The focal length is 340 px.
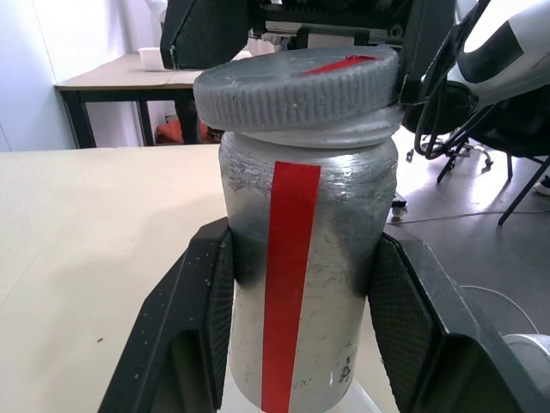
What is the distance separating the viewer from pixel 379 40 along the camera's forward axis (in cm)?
13.1

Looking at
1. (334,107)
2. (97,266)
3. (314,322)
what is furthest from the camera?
(97,266)

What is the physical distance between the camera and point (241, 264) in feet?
0.284

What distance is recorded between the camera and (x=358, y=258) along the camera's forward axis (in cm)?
8.1

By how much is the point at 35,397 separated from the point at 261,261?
240 mm

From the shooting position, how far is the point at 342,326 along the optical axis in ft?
0.300

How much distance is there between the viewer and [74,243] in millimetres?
380

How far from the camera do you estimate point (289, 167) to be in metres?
0.068

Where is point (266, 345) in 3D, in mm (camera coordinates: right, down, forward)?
(-2, 38, 92)

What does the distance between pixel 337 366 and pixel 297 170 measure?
6.3 centimetres

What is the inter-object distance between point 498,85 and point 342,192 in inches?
13.24

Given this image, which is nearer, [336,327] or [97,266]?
[336,327]

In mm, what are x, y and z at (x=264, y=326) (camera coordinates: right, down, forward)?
(-3, 32, 90)

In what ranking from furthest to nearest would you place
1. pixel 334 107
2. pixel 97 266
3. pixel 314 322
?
pixel 97 266 → pixel 314 322 → pixel 334 107

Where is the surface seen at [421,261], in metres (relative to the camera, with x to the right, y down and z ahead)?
(0.031, 0.011, 0.071)

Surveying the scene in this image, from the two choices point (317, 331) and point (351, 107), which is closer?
point (351, 107)

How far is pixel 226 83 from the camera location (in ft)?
0.219

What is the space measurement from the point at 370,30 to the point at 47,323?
0.317m

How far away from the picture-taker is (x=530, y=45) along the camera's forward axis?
29.1 centimetres

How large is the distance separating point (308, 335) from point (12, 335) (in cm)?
29.0

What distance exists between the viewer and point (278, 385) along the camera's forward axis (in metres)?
0.096

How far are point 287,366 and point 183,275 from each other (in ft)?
0.147
